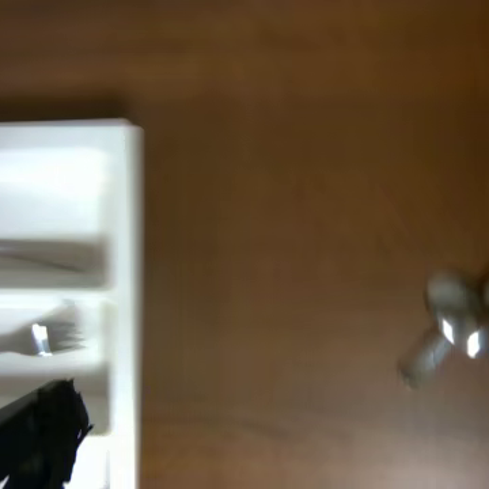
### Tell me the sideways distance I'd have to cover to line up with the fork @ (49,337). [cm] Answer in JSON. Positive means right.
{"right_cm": -19.3}

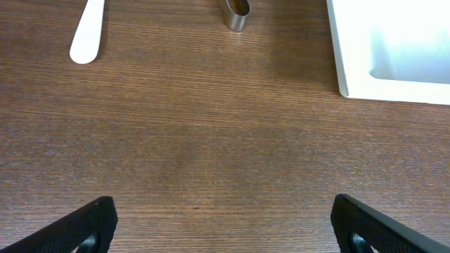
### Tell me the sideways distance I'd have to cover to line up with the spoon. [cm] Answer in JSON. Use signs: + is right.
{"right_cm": -12.0}

